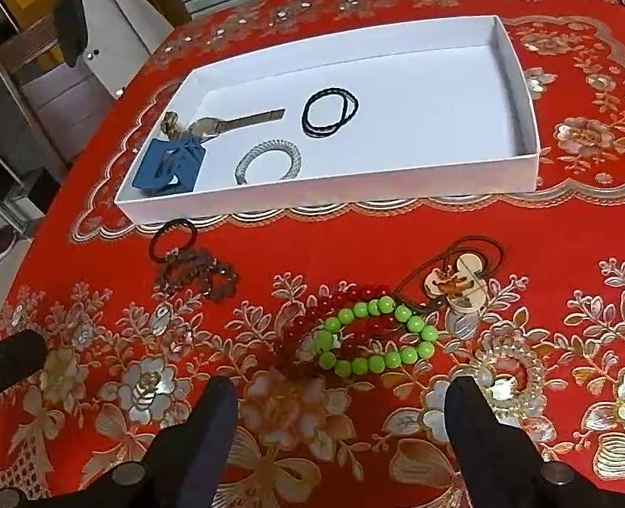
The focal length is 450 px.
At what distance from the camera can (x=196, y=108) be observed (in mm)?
474

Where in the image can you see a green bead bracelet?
(377, 335)

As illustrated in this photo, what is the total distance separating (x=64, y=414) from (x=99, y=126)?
0.423 metres

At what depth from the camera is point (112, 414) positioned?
0.275 m

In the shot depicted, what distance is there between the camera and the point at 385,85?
1.263 feet

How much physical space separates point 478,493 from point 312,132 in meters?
0.324

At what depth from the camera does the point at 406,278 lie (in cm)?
26.2

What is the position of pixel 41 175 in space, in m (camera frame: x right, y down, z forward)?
(-1.451, -0.430, 2.044)

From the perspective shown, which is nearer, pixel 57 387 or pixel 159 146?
pixel 57 387

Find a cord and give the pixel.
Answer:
(457, 285)

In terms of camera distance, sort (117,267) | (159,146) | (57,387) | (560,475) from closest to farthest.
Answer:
(560,475) → (57,387) → (117,267) → (159,146)

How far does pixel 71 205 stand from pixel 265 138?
25.2 centimetres

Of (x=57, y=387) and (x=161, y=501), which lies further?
(x=57, y=387)

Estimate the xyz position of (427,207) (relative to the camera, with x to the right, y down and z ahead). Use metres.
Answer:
(0.077, -0.031, 0.290)

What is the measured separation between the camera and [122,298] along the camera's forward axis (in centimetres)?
33.7

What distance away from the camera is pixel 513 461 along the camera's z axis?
0.252 ft

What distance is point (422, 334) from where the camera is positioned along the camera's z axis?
0.761ft

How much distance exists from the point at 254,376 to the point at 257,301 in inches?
2.09

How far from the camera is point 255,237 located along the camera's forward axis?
32.6cm

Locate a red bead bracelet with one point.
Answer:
(312, 311)
